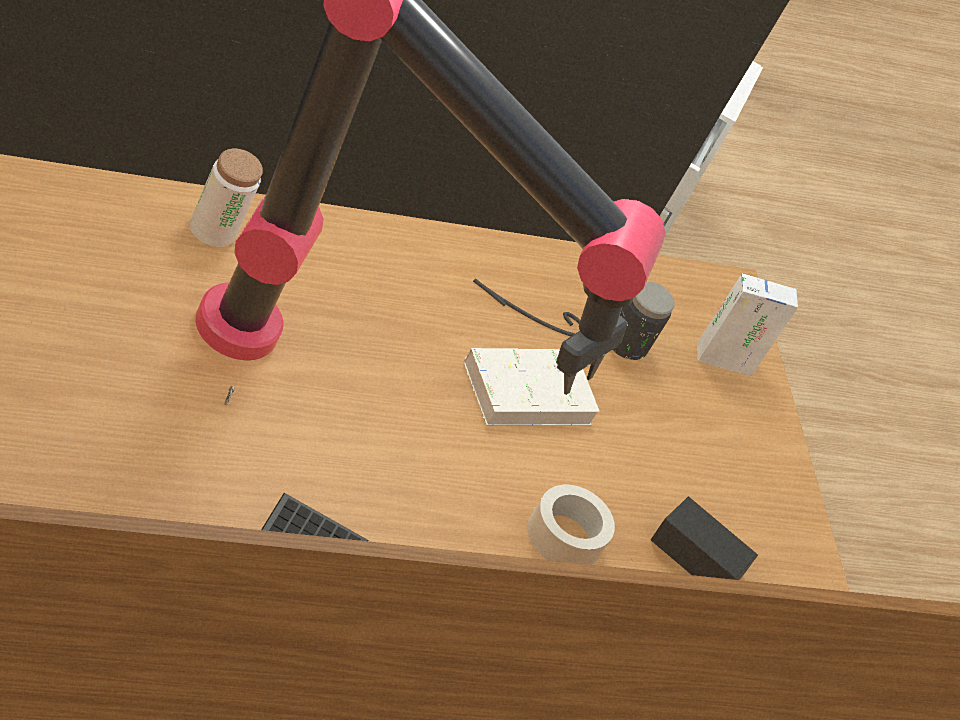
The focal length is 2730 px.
**Bigger in real life: the book or the jar at column 226, row 197?**
the book

**How far away does the jar at column 226, row 197 sit from the point where this was shot?**
3.8 metres

**I'm wondering whether the box at column 747, row 324 is less wide than 0.2 metres. Answer yes or no.**
yes

